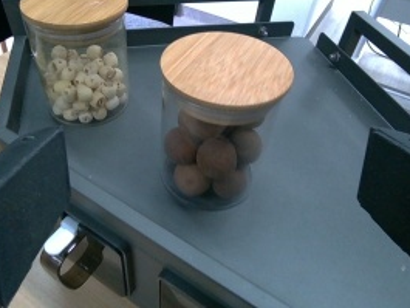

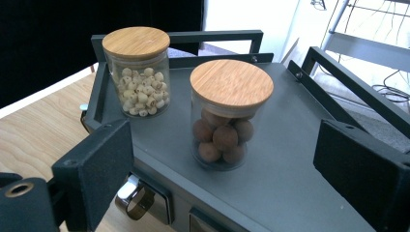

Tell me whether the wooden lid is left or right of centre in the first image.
left
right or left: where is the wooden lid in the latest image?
left
